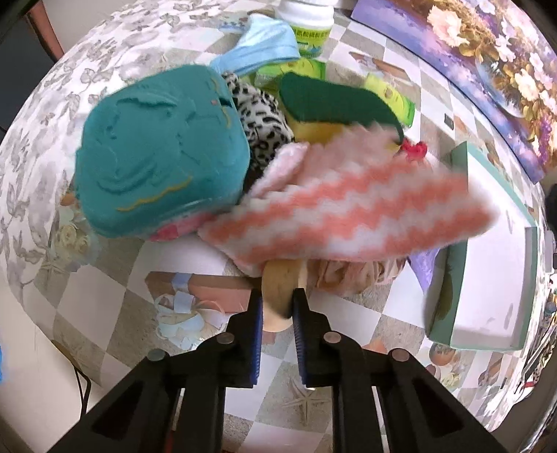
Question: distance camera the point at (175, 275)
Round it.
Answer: 15 cm.

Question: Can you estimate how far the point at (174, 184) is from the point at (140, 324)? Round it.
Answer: 13 cm.

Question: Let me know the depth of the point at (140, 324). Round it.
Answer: 14 cm.

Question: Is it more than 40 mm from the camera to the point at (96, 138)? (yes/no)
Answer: Yes.

